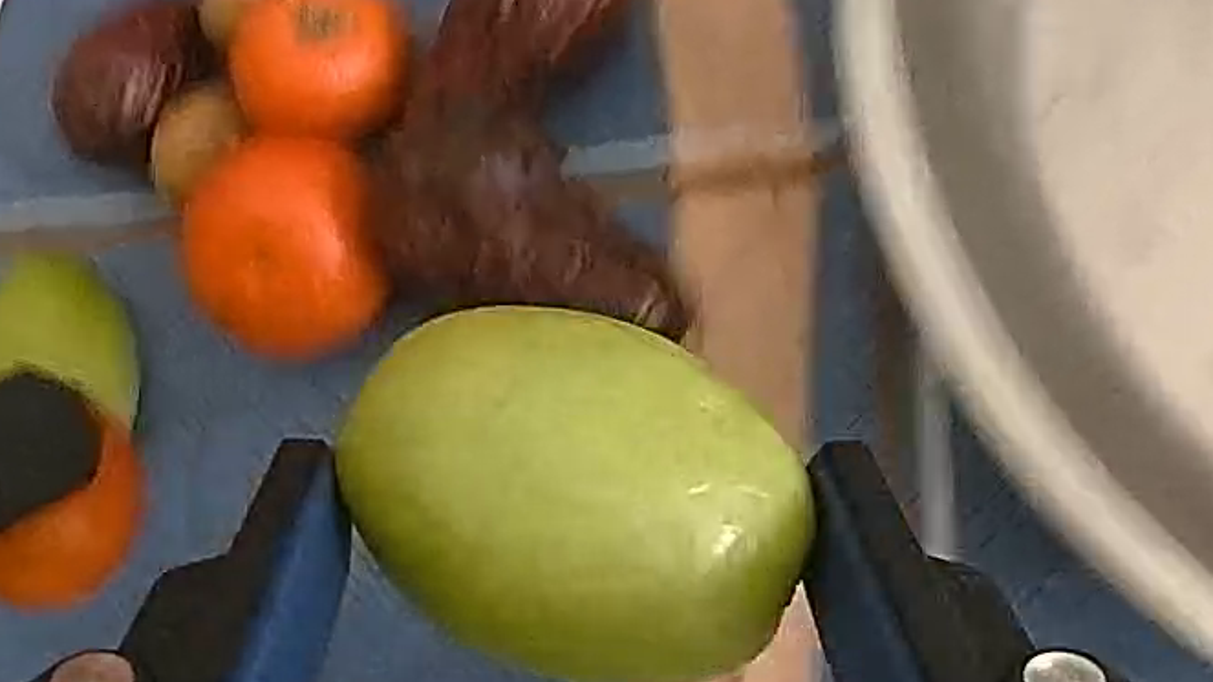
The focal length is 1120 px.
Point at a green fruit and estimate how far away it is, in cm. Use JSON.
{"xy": [564, 487], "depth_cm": 10.2}
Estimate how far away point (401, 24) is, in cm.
21.2
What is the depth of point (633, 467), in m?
0.10
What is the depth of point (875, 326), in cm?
17.0
